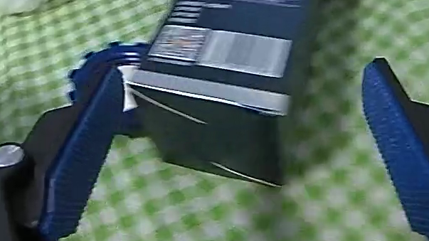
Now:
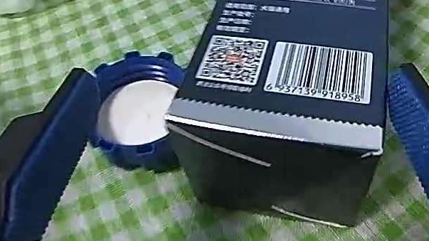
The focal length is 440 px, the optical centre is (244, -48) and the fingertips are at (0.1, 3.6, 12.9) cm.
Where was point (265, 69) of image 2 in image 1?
[203, 50]
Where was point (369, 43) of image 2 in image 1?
[290, 33]
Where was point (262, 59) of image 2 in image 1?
[202, 42]
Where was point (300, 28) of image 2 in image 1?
[236, 20]
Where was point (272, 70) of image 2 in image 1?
[208, 50]
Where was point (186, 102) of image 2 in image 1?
[143, 72]
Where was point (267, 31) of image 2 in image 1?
[209, 22]
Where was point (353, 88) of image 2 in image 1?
[269, 66]
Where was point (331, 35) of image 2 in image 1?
[260, 26]
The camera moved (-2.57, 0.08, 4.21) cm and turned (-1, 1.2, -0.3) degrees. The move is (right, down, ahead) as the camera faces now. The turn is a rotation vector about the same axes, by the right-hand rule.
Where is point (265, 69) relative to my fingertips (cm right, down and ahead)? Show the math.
Same point in image 1: (203, 50)
Lens distortion: small
With the camera's turn undone = (203, 50) rotated by (1, -1.2, 0.3) degrees = (193, 42)
Shift in x = 193 - 265 = -72 px
Pixels from centre = 193 - 244 = -51 px
Depth = (focal length * move right - pixels from centre * move ahead) / shift = (440 * (-2.57) - (-51) * 4.21) / (-72) = (-1130.8 - (-214.71)) / (-72) = -916.09 / (-72) = 12.7 cm
Right of the camera = (x - centre x) * depth / focal length = (265 - 244) * 12.7 / 440 = 0.6 cm
Down from the camera = (y - centre y) * depth / focal length = (69 - (-48)) * 12.7 / 440 = 3.4 cm
From the fingertips = (right, down, depth) - fingertips = (0.6, 3.4, 12.7) - (0.1, 3.6, 12.9) = (0.5, -0.2, -0.2) cm
Would closing now pinch that exact spot? yes
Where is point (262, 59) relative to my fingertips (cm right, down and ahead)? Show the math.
Same point in image 1: (202, 42)
Lens distortion: small
With the camera's turn undone = (202, 42) rotated by (1, -1.2, 0.3) degrees = (192, 34)
Shift in x = 192 - 262 = -70 px
Pixels from centre = 192 - 244 = -52 px
Depth = (focal length * move right - pixels from centre * move ahead) / shift = (440 * (-2.57) - (-52) * 4.21) / (-70) = (-1130.8 - (-218.92)) / (-70) = -911.88 / (-70) = 13.0 cm
Right of the camera = (x - centre x) * depth / focal length = (262 - 244) * 13.0 / 440 = 0.5 cm
Down from the camera = (y - centre y) * depth / focal length = (59 - (-48)) * 13.0 / 440 = 3.2 cm
From the fingertips = (right, down, depth) - fingertips = (0.5, 3.2, 13.0) - (0.1, 3.6, 12.9) = (0.4, -0.4, 0.1) cm
Would closing now pinch that exact spot? yes
